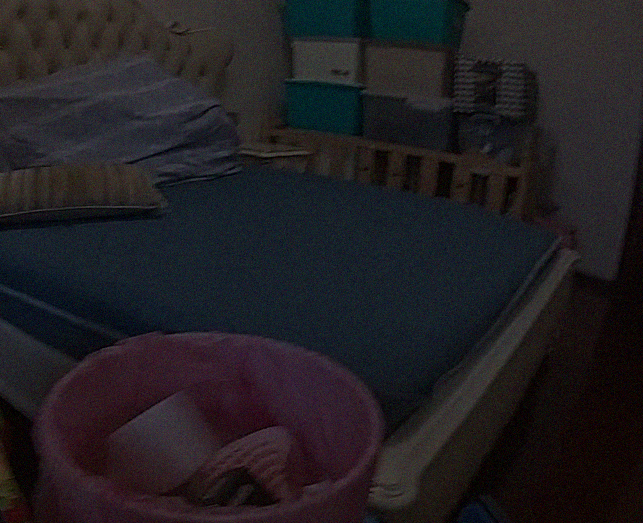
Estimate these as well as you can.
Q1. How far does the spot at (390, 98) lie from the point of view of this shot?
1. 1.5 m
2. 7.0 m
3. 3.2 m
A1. 3.

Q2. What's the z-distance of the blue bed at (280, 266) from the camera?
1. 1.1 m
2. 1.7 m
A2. 1.

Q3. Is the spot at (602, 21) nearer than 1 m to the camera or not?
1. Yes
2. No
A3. 2.

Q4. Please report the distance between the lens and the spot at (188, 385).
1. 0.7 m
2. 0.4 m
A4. 2.

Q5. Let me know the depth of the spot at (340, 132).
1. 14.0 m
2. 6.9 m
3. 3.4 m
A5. 3.

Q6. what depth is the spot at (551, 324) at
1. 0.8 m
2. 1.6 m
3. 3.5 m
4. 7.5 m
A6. 2.

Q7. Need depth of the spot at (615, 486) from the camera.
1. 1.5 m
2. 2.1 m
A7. 1.

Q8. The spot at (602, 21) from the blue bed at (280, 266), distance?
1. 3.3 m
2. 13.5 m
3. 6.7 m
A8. 1.

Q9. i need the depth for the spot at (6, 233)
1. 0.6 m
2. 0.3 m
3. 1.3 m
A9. 3.

